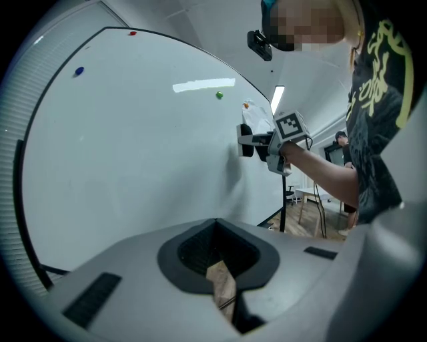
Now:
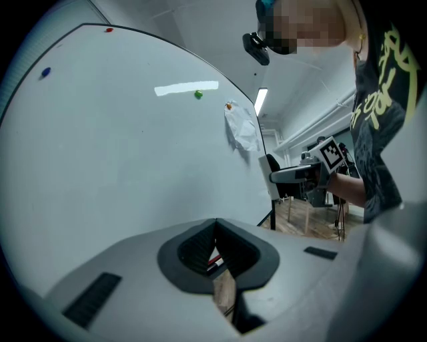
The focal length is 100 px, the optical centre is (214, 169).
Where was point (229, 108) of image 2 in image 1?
[247, 107]
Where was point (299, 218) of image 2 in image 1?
[310, 220]
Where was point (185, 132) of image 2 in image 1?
[209, 129]
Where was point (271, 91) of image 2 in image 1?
[288, 89]
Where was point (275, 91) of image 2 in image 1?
[292, 89]
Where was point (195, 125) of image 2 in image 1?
[216, 123]
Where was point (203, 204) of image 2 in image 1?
[222, 190]
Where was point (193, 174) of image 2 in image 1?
[215, 164]
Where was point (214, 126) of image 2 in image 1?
[233, 124]
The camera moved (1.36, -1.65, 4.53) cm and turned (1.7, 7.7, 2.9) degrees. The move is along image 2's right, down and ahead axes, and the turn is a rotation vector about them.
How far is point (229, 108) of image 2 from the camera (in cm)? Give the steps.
Match in image 1: (247, 107)
Lens distortion: too large to triangulate
Estimated depth ≈ 42.5 cm
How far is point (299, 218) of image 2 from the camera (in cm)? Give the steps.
Match in image 1: (310, 220)
Lens distortion: too large to triangulate
Estimated depth ≈ 155.2 cm
